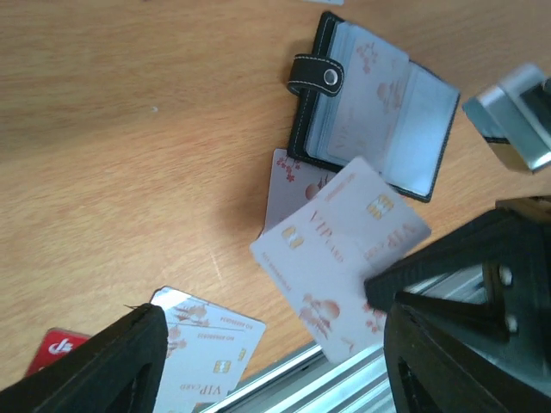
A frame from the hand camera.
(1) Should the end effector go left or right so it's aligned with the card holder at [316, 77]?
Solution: right
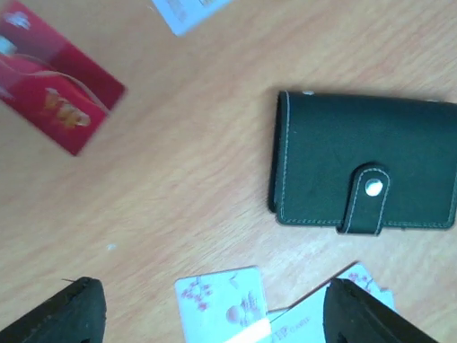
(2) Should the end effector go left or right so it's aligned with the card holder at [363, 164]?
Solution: right
